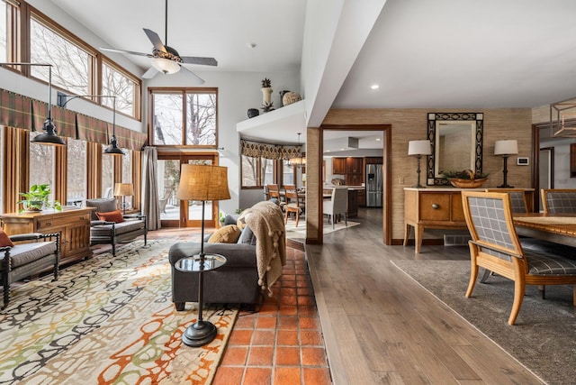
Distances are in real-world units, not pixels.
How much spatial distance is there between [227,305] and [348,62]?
7.76 feet

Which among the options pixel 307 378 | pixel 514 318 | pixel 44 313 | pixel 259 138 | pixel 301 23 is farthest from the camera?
pixel 259 138

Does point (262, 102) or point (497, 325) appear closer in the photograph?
point (497, 325)

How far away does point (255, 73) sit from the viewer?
254 inches

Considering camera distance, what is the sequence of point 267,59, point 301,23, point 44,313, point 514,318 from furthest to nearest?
point 267,59 → point 301,23 → point 44,313 → point 514,318

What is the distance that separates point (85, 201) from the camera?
4.37 meters

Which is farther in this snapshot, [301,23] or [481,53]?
[301,23]

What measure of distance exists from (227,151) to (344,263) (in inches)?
169

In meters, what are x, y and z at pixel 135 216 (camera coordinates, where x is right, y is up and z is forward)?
(-2.85, -0.45, 4.70)

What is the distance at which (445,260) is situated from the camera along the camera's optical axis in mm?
3523

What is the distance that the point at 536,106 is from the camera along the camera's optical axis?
414 cm

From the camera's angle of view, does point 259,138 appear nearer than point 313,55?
No

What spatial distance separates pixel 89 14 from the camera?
432 cm

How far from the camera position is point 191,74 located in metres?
3.76

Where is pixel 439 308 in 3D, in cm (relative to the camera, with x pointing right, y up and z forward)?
(131, -101, 218)

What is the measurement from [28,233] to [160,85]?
4620 millimetres

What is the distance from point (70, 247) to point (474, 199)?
492cm

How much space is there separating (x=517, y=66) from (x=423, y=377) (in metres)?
3.30

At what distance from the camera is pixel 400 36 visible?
2234 mm

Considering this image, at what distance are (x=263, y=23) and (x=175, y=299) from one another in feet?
15.3

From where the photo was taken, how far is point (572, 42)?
7.63 ft

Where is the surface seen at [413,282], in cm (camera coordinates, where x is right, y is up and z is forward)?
(138, -99, 276)

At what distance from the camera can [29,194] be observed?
320cm
